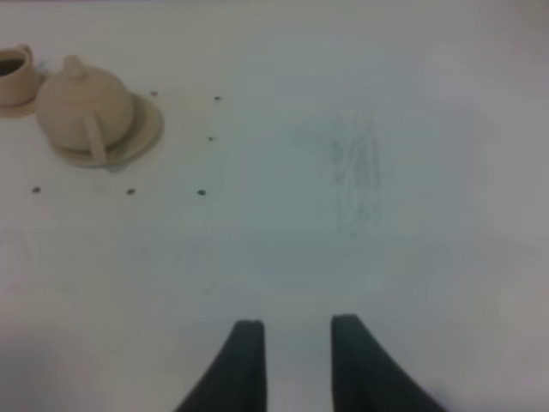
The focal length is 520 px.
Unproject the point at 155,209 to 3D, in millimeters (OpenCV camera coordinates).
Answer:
(-106, 0, 467)

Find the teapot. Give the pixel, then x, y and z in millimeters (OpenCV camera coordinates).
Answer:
(85,106), at (-167, -91, 463)

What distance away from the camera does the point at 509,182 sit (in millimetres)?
466

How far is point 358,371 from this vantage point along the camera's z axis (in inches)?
3.97

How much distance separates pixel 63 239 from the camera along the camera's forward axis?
0.450 meters

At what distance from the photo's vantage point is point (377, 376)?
8.9 cm

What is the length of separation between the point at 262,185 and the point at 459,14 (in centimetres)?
36.6

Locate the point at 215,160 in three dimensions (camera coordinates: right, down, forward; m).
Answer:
(-0.056, -0.047, 0.503)

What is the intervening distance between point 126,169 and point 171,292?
0.495ft

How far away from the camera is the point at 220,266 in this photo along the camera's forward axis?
42.5 centimetres

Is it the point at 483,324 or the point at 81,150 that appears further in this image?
the point at 81,150

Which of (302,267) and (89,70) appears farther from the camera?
(89,70)

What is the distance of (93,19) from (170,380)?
51.1cm

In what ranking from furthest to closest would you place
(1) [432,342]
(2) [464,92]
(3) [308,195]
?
(2) [464,92] > (3) [308,195] > (1) [432,342]

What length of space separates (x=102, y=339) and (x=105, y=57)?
373mm

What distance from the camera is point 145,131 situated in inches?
20.48

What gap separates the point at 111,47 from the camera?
637mm

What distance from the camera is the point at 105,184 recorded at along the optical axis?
1.610 ft
